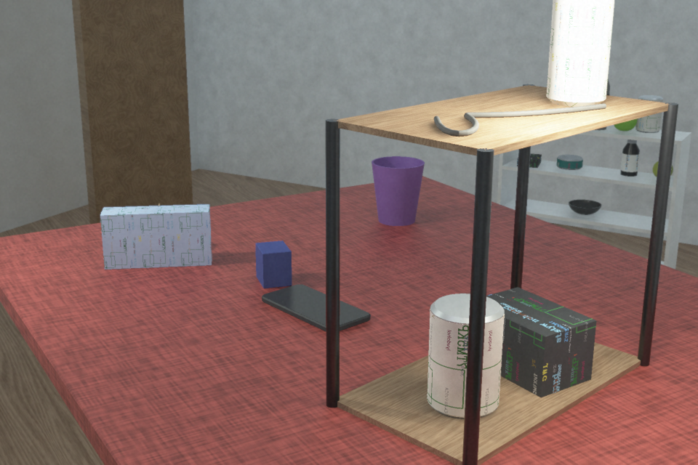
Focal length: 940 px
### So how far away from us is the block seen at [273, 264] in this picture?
~1.30 m

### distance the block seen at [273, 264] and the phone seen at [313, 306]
~0.11 m

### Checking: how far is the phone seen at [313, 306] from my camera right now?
~1.22 m

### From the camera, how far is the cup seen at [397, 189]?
~1.57 m

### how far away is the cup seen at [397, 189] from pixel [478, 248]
~0.78 m

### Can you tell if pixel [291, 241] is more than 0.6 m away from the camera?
yes

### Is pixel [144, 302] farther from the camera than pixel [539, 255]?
no

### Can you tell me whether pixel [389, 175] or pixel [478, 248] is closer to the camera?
pixel [478, 248]

